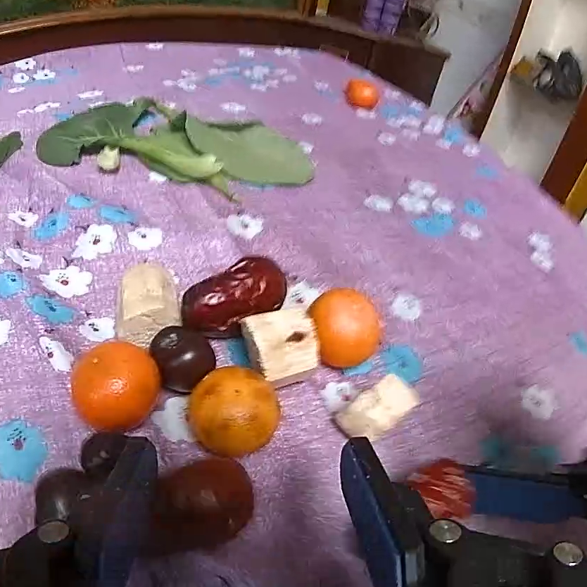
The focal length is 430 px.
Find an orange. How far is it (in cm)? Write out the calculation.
Position in the image: (233, 407)
Opposite edges: (192, 431), (274, 390)
Size in the image = √((274 − 192)² + (431 − 390)²) = 92 px
Physical size ≈ 3.2 cm
Depth = focal length × physical size ÷ size in the image = 430 × 3.2 ÷ 92 = 15.0 cm
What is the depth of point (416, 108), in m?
0.479
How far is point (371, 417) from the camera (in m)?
0.153
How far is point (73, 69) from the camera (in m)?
0.441
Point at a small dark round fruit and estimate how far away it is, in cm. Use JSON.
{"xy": [100, 455], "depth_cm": 12.8}
